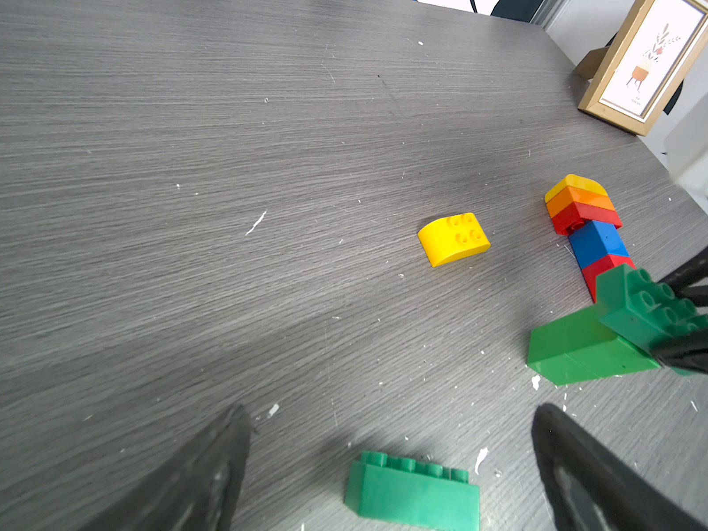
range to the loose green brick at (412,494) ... 14.3 centimeters
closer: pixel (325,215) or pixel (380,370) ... Pixel (380,370)
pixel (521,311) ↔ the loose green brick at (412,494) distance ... 17.1 centimeters
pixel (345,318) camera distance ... 20.7 centimeters
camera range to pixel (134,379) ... 16.7 centimeters
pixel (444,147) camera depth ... 32.0 centimeters
